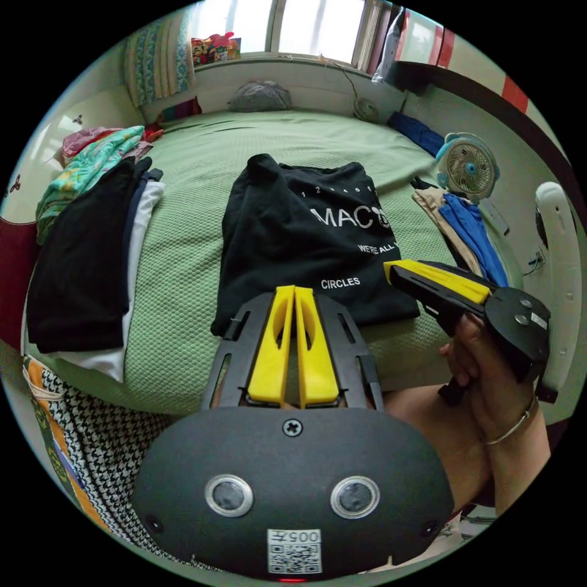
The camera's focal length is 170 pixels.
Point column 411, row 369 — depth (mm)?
Around 228 mm

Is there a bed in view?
Yes

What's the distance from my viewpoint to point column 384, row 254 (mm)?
Around 256 mm

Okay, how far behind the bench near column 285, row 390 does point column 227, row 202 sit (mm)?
Not in the image

